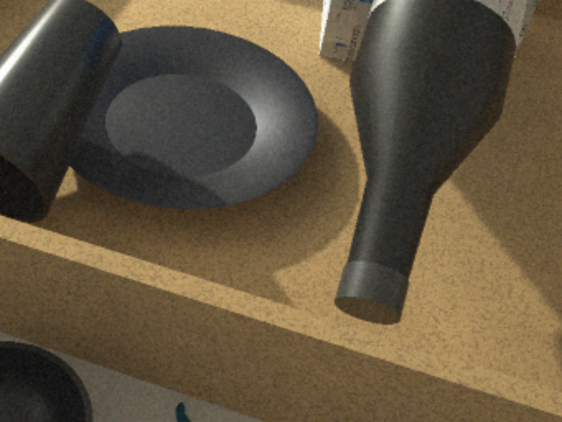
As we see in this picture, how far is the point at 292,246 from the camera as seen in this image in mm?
446

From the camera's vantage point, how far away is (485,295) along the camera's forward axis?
0.44 metres

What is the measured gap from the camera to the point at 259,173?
0.46 metres

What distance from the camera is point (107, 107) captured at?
49.3 centimetres

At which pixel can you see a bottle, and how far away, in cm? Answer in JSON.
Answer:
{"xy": [444, 23], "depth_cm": 38.7}

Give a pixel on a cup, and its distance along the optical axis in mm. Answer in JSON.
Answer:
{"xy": [27, 112], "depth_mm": 388}

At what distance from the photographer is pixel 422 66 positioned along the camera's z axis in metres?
0.38

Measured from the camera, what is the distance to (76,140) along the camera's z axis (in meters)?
0.42

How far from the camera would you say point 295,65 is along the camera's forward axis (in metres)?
0.55
